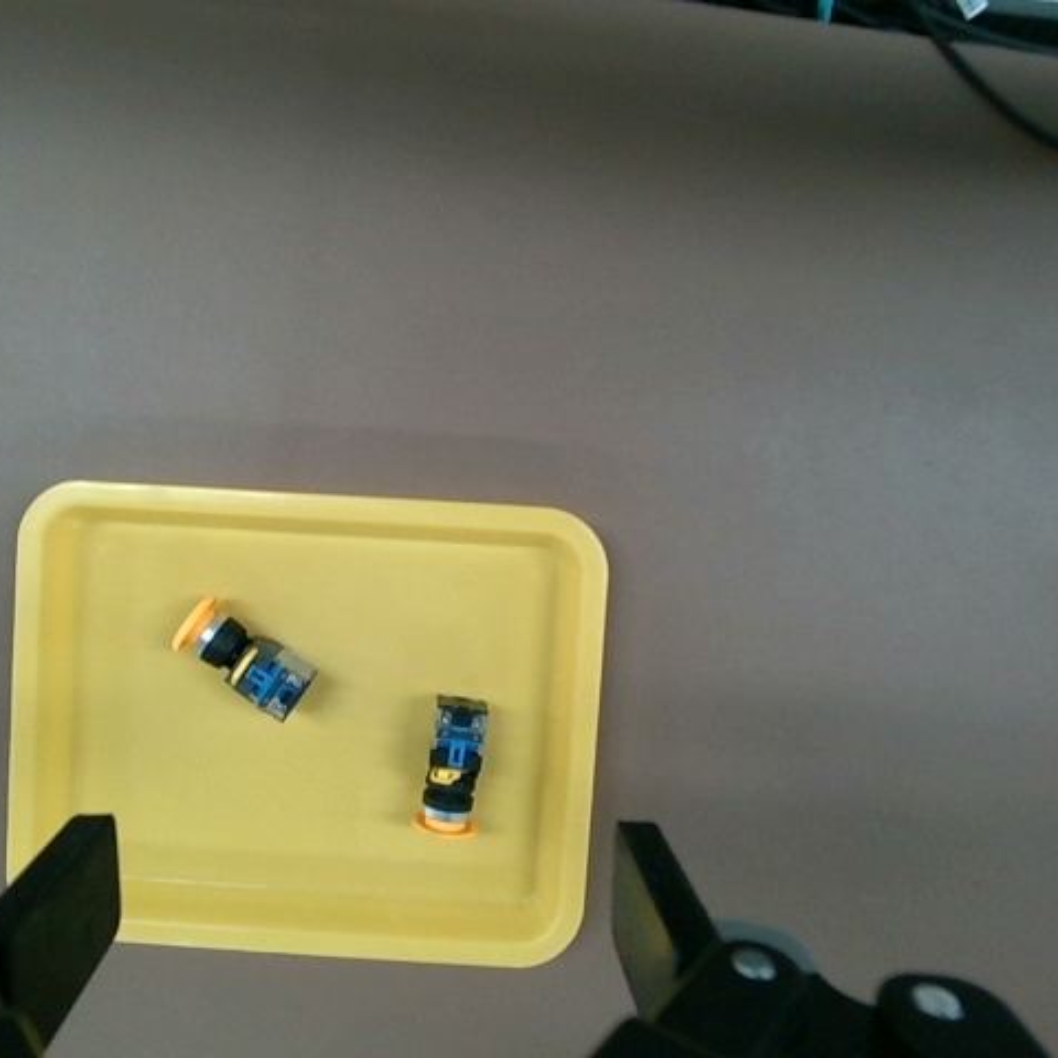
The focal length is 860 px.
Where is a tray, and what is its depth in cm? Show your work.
Pixel: (265, 832)
Opposite edges: (13, 706), (594, 741)
Size in the image = √((594 − 13)² + (741 − 706)²) = 582 px
Actual size ≈ 32.9 cm
Depth = focal length × actual size ÷ size in the image = 860 × 32.9 ÷ 582 = 48.6 cm
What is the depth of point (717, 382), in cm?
49.6
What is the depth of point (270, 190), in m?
0.496
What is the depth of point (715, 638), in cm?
50.2
